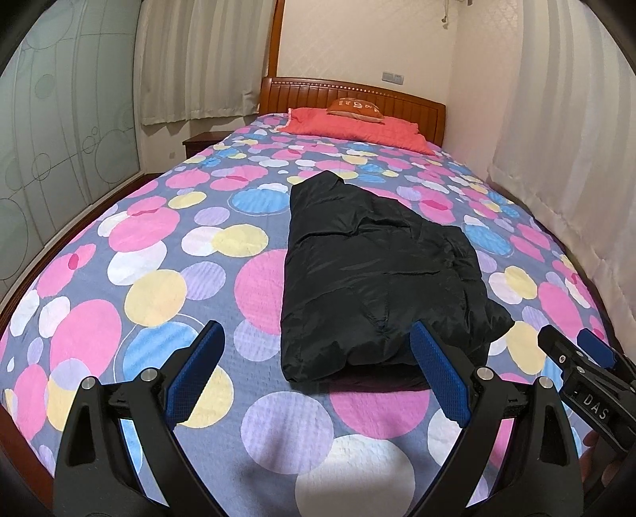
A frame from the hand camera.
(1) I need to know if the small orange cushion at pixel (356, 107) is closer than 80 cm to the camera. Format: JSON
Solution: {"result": false}
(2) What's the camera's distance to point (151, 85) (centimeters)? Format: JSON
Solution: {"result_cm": 133.3}
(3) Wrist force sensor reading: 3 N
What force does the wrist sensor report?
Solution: 3 N
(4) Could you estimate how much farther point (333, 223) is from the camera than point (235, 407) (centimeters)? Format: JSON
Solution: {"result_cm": 13.1}
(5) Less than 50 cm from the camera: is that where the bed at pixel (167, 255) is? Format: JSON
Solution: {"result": true}
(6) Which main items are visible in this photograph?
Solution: The photograph shows a bed with a wooden headboard, a folded black padded item, a red pillow, a small orange-brown cushion, curtains, a bedside table, a wardrobe and gripper jaws.
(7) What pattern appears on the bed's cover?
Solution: Multicoloured dots
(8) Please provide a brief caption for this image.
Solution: Folded black padded item on a bed
